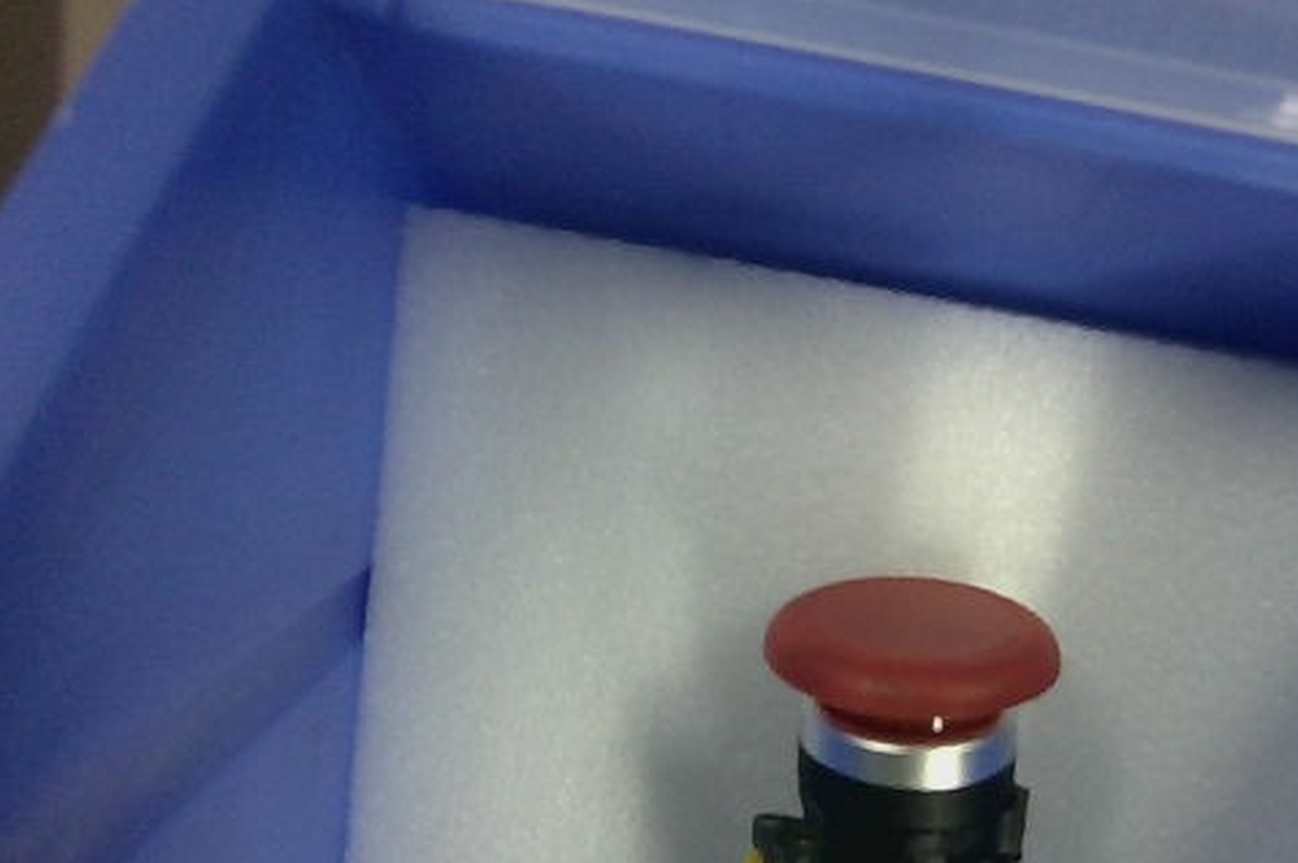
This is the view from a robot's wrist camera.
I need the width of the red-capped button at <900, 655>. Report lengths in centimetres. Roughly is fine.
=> 4
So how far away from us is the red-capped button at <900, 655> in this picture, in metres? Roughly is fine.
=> 0.16
